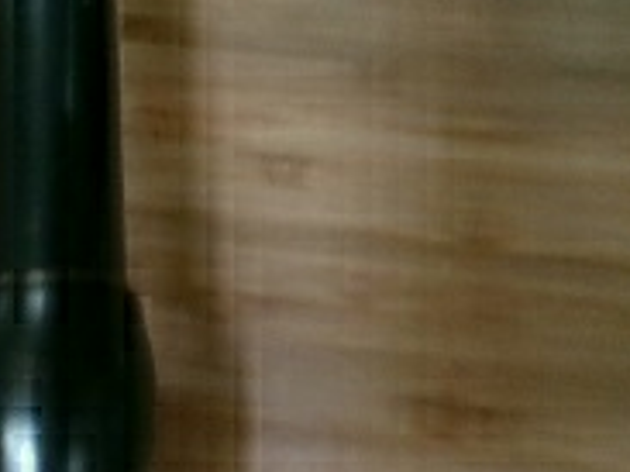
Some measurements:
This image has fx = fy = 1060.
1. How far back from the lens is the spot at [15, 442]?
0.132 meters
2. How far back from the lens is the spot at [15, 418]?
0.133 meters
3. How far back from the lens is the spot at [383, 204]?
0.208 meters
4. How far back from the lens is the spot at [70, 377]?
0.135 meters
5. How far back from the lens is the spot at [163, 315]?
0.205 meters
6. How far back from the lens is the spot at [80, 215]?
0.145 meters
